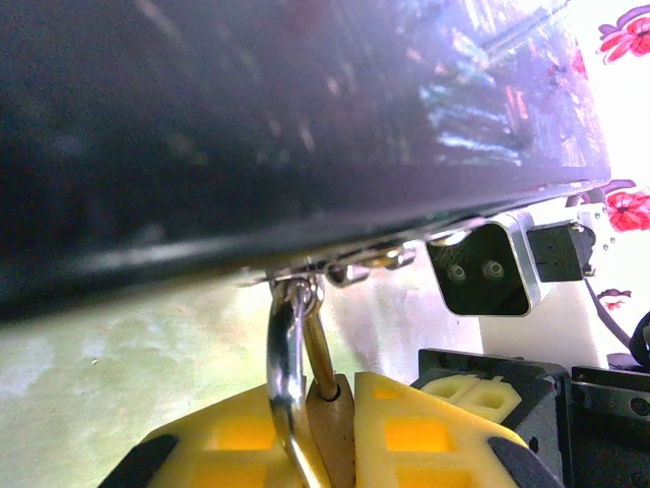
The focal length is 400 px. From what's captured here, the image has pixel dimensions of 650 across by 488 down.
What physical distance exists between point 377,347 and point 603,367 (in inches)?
3.84

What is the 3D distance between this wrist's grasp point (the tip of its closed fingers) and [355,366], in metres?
0.098

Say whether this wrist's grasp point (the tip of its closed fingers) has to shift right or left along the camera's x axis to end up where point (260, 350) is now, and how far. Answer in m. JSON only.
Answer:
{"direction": "left", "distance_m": 0.024}

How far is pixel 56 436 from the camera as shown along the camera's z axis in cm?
9.0

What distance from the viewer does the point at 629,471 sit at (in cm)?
13.5

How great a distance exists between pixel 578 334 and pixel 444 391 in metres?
0.061

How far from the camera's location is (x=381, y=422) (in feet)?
0.223

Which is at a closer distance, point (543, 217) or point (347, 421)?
point (347, 421)

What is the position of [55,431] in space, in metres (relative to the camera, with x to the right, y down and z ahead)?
(-0.061, 0.043, 0.090)

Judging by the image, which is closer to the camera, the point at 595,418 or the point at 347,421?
the point at 347,421

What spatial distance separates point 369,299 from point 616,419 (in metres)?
0.112

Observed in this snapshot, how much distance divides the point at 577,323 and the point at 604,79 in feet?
2.166

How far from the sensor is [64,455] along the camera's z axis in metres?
0.090

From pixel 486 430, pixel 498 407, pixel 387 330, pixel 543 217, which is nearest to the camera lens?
pixel 486 430

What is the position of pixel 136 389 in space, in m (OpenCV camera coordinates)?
(-0.050, 0.039, 0.106)

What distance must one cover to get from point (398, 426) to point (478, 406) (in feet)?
0.272

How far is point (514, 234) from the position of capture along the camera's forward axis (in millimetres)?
156

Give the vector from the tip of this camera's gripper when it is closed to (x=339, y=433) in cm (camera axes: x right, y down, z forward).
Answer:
(0.2, 0.8, -1.7)

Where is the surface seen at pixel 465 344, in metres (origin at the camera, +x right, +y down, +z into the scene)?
(0.110, 0.079, 0.312)

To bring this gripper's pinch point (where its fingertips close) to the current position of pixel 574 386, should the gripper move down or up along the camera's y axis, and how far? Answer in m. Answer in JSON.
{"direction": "down", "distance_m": 0.025}

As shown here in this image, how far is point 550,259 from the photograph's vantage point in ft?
0.509

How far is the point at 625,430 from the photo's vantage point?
140 millimetres

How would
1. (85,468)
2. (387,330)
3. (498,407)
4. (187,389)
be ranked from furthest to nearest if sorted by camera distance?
(387,330) → (498,407) → (187,389) → (85,468)

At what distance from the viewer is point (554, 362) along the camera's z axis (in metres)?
0.170

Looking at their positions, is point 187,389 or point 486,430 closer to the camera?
point 486,430

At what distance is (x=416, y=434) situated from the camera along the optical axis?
2.79 inches

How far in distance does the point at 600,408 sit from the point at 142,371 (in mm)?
158
